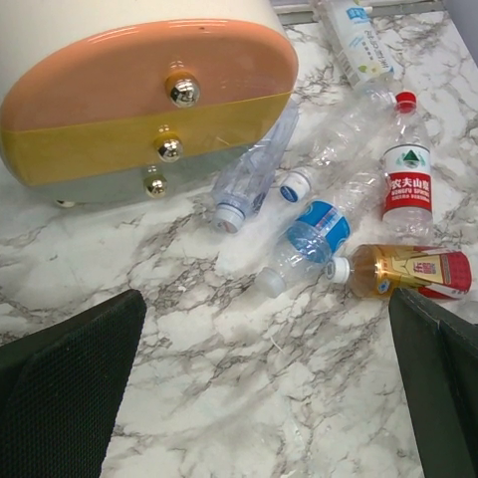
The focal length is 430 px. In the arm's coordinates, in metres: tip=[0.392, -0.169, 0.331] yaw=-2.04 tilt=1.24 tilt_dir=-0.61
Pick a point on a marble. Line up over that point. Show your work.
Marble: at (263, 395)
Spot straight below the gripper: (156, 361)
Gap right in the image ≈ 0.114 m
Gap up in the image ≈ -0.032 m
Image right, in the arm's axes = (cos(yaw), sin(yaw)) = (cos(-2.04), sin(-2.04)) = (-0.452, -0.892)
Image up, in the arm's axes = (-sin(yaw), cos(yaw)) = (0.892, -0.452)
Move = gap right · image right + gap up · image up = 0.114 · (-0.452, -0.892) + (-0.032) · (0.892, -0.452) = (-0.080, -0.087) m
New position = tip + move = (0.392, -0.169) + (-0.080, -0.087) = (0.312, -0.256) m
Length of the move = √((-0.080)² + (-0.087)²) = 0.118 m
Already lined up (within 0.02 m)? 0.118 ≥ 0.02, so no
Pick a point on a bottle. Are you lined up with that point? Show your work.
Bottle: at (383, 268)
Spot straight below the gripper: (156, 361)
Gap right in the image ≈ 0.233 m
Gap up in the image ≈ 0.104 m
Image right, in the arm's axes = (cos(yaw), sin(yaw)) = (cos(-2.04), sin(-2.04)) = (-0.452, -0.892)
Image up, in the arm's axes = (-sin(yaw), cos(yaw)) = (0.892, -0.452)
Move = gap right · image right + gap up · image up = 0.233 · (-0.452, -0.892) + 0.104 · (0.892, -0.452) = (-0.013, -0.255) m
New position = tip + move = (0.392, -0.169) + (-0.013, -0.255) = (0.379, -0.424) m
Length of the move = √((-0.013)² + (-0.255)²) = 0.255 m
Lined up (within 0.02 m)? 0.255 ≥ 0.02, so no
